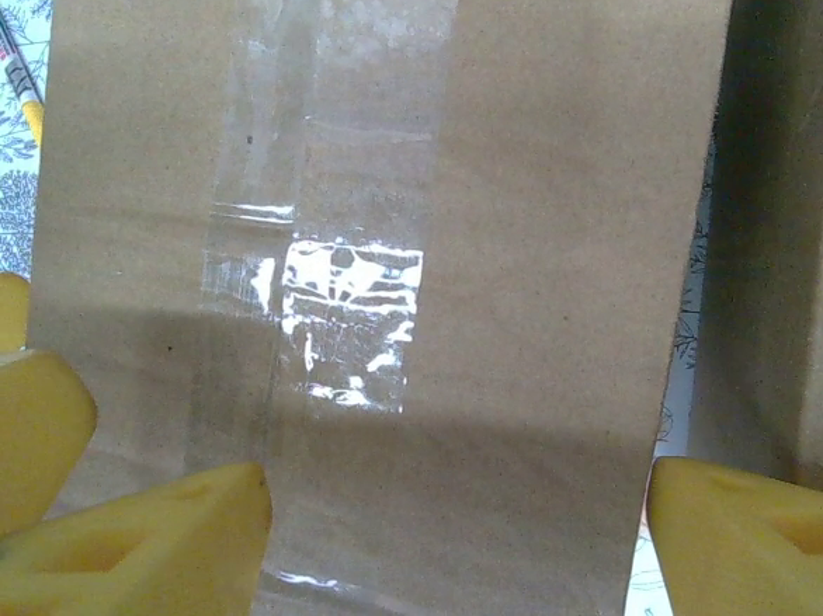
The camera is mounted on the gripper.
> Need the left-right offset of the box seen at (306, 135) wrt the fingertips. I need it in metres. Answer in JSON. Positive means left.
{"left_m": 0.027}
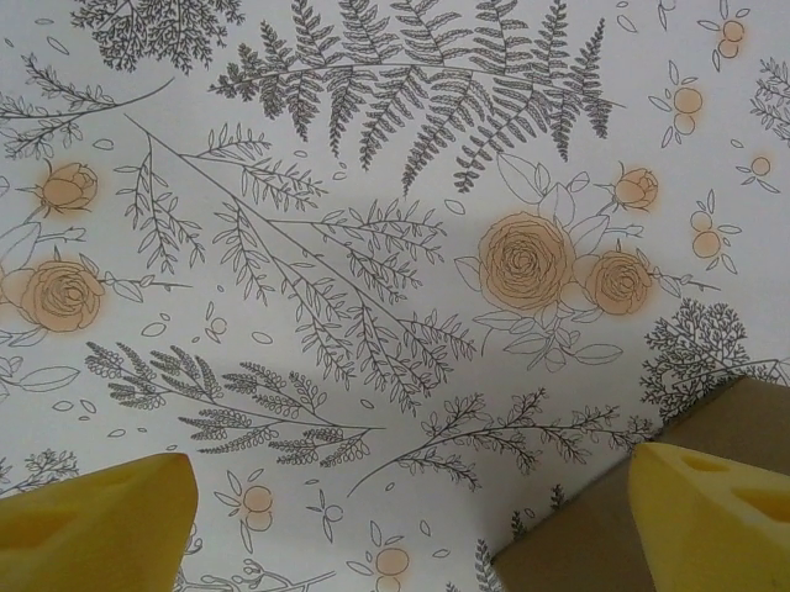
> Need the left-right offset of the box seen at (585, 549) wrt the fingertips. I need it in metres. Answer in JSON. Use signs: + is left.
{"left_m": -0.063}
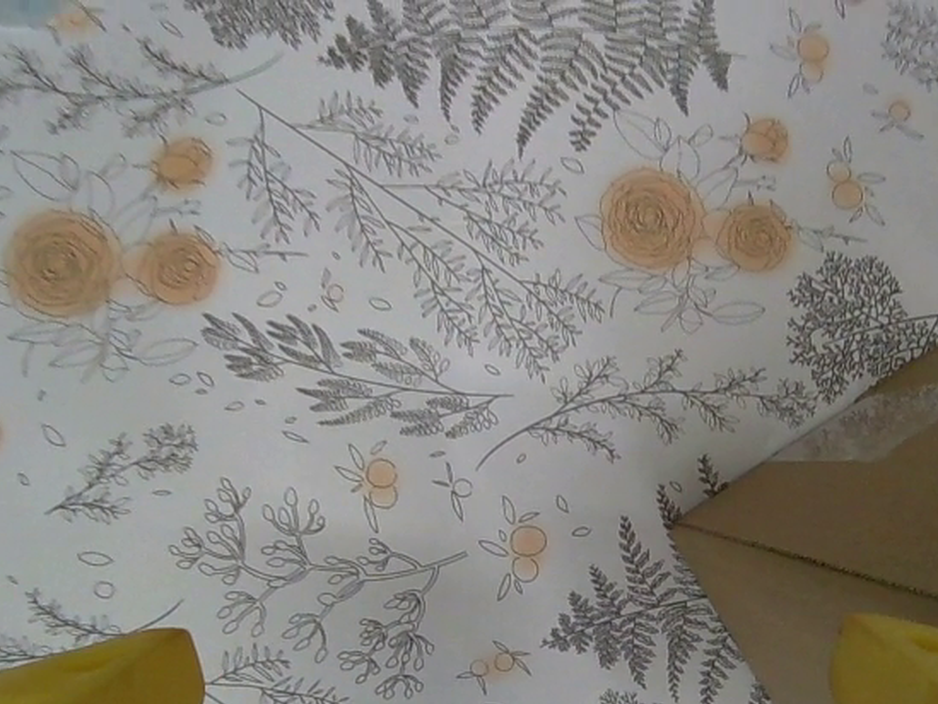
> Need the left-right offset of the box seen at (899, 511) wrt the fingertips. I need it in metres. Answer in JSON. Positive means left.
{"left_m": -0.086}
